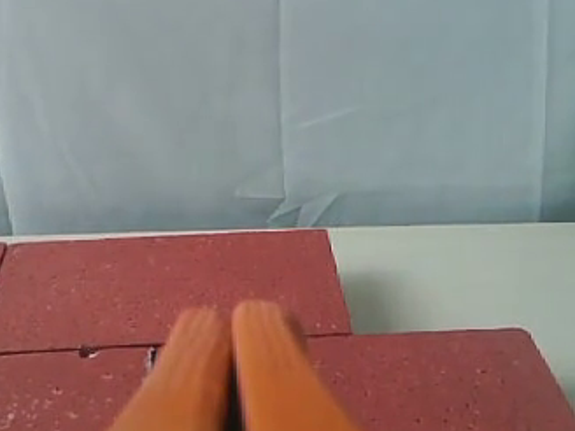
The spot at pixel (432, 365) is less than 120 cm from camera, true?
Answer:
Yes
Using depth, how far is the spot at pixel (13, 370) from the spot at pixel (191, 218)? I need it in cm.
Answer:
roughly 27.8 cm
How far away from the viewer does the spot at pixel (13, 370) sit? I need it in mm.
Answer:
Its depth is about 523 mm.
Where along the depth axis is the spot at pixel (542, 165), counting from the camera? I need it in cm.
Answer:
It's roughly 75.8 cm from the lens.
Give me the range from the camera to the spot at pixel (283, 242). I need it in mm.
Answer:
Roughly 636 mm.
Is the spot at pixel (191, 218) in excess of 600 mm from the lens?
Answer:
Yes
